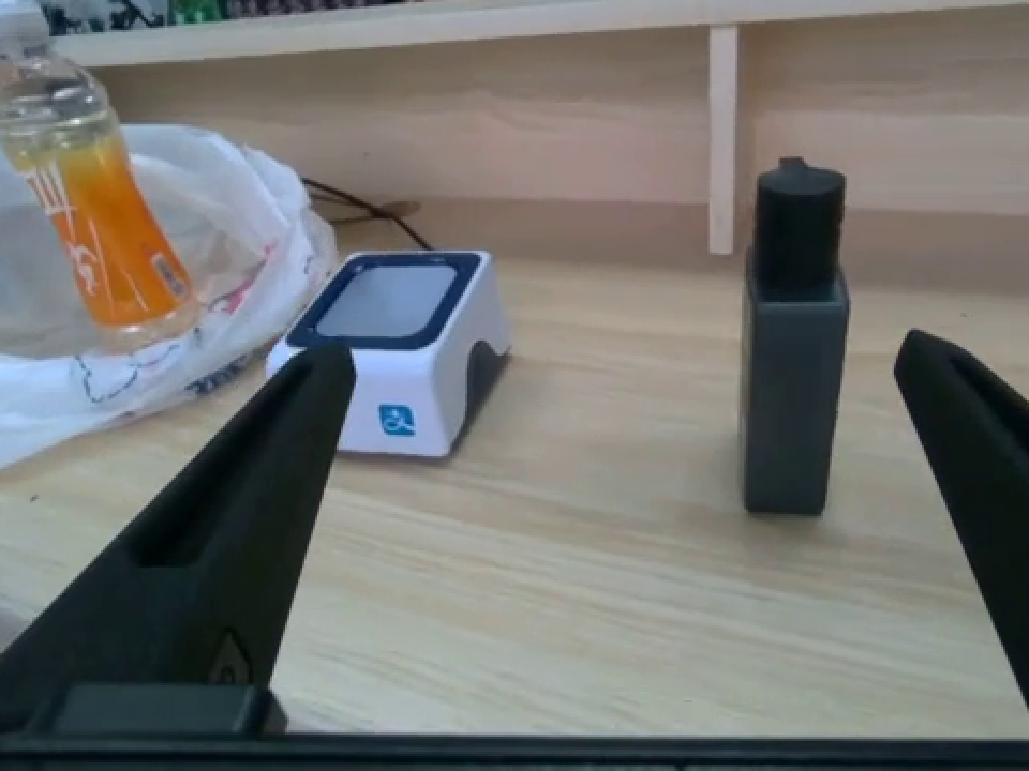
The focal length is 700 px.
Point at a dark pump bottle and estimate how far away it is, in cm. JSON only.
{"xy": [798, 288], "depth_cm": 25.4}
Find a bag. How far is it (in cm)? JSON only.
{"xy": [7, 388], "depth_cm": 40.3}
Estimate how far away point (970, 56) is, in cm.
45.9
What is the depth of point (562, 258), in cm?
54.3
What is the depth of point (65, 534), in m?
0.343
